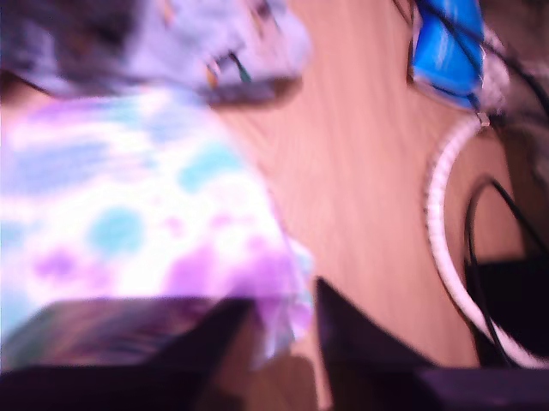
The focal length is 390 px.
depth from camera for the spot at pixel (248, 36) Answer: 0.20m.
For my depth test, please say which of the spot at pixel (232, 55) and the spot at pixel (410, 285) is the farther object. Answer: The spot at pixel (410, 285).
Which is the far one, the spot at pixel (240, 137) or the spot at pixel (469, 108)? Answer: The spot at pixel (469, 108).
